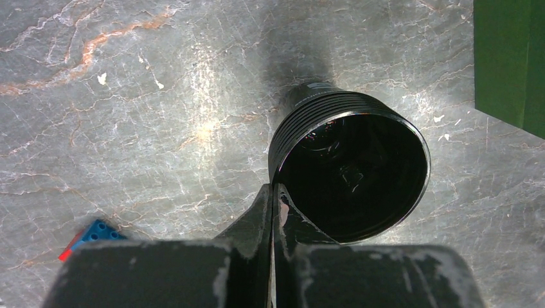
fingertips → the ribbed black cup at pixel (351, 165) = 3.0 in
